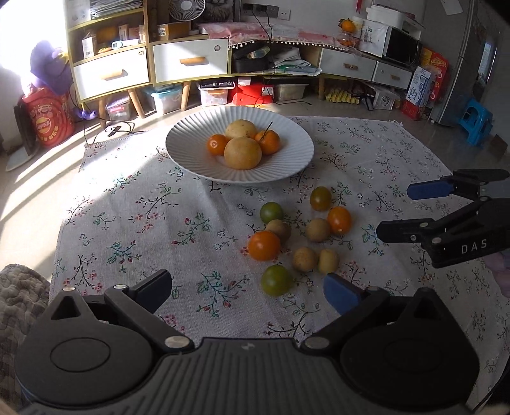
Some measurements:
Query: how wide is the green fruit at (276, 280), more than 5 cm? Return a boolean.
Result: false
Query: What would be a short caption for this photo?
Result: Robot gripper reaching toward scattered fruit
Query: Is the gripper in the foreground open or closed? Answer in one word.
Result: Open
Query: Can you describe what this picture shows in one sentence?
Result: A black gripper faces a table with a flowered cloth, where small round fruits lie loose near a white plate holding a few more, with cabinets and a microwave in the background.
